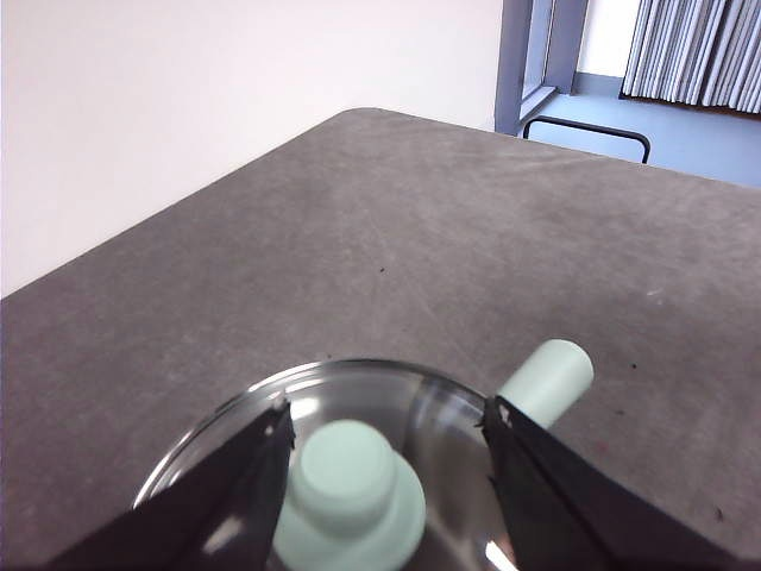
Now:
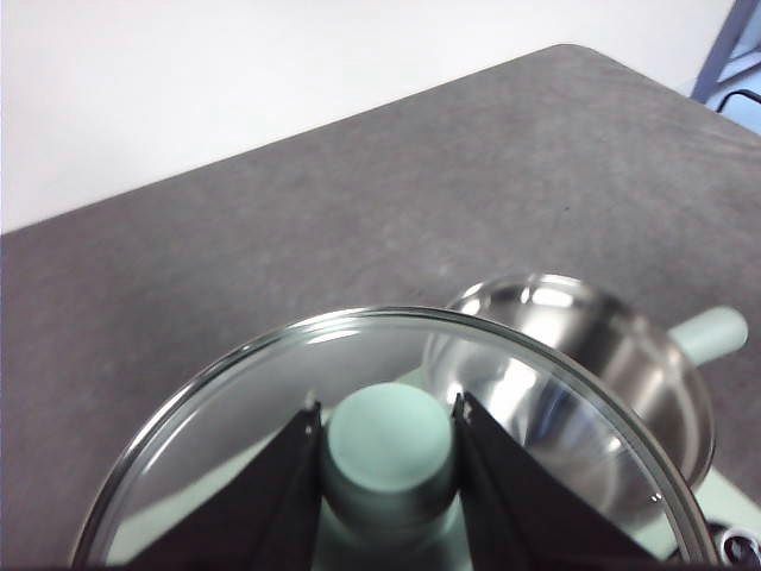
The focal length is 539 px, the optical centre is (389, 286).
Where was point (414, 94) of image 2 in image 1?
[192, 194]
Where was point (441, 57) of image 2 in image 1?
[210, 149]
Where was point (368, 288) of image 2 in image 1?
[144, 447]
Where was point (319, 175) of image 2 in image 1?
[73, 317]
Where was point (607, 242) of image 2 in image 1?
[432, 293]
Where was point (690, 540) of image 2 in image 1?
moved
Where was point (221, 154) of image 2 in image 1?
out of view
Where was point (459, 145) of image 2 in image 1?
[250, 235]
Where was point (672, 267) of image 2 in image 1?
[507, 299]
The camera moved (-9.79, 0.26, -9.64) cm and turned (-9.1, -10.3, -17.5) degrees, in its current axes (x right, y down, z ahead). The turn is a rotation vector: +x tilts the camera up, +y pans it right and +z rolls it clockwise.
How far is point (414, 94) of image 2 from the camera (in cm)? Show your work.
Match in image 1: (192, 194)
Lens distortion: small
With the camera's turn undone = (192, 194) rotated by (9.1, 10.3, 17.5) degrees = (337, 68)
Parallax in x = 337 - 414 = -77 px
Pixels from centre = 337 - 389 = -52 px
Depth = (focal length * move right - pixels from centre * move ahead) / parallax = (539 * (-9.79) - (-52) * (-9.64)) / (-77) = (-5276.81 - 501.28) / (-77) = -5778.09 / (-77) = 75.0 cm
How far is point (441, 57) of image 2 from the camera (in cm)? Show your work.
Match in image 1: (210, 149)
Lens distortion: small
With the camera's turn undone = (210, 149) rotated by (9.1, 10.3, 17.5) degrees = (367, 26)
Parallax in x = 367 - 441 = -74 px
Pixels from centre = 367 - 389 = -22 px
Depth = (focal length * move right - pixels from centre * move ahead) / parallax = (539 * (-9.79) - (-22) * (-9.64)) / (-74) = (-5276.81 - 212.08) / (-74) = -5488.89 / (-74) = 74.2 cm
